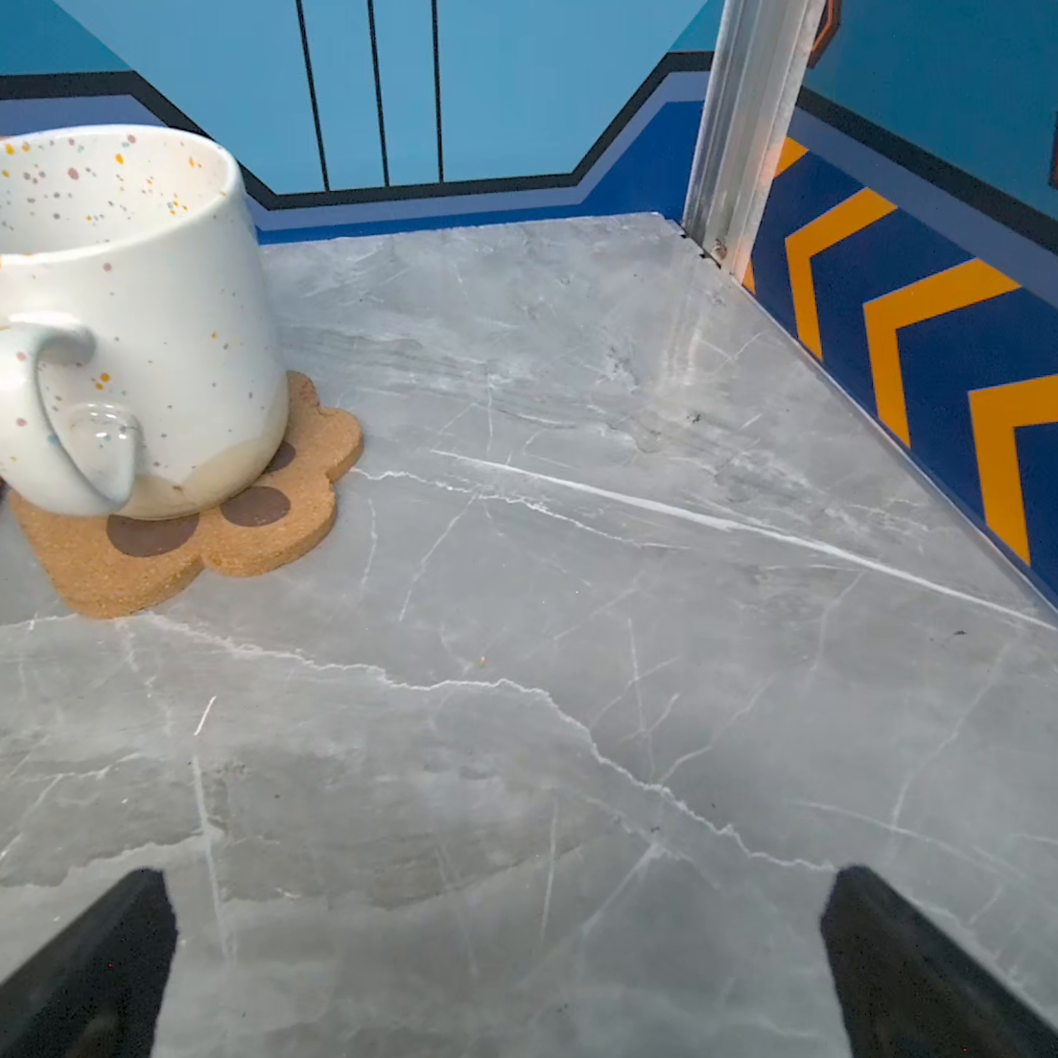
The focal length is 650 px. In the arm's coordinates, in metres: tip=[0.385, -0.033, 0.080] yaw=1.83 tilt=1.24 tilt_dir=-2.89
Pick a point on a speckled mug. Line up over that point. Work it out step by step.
Speckled mug: at (127, 304)
Where the gripper would land: (492, 1007)
Offset right in the picture ≈ -0.097 m
Offset up in the picture ≈ 0.128 m
Picture right, in the arm's axes = (cos(yaw), sin(yaw)) = (cos(1.83), sin(1.83)) = (-0.256, 0.967)
Picture up, in the arm's axes = (-sin(yaw), cos(yaw)) = (-0.967, -0.256)
Move = offset right × picture right + offset up × picture up = -0.097 × (-0.256, 0.967) + 0.128 × (-0.967, -0.256) = (-0.099, -0.127) m
New position = tip + move = (0.385, -0.033) + (-0.099, -0.127) = (0.286, -0.160) m
Length of the move = √((-0.099)² + (-0.127)²) = 0.161 m
Lined up before the move (within 0.02 m)? 0.161 ≥ 0.02, so no
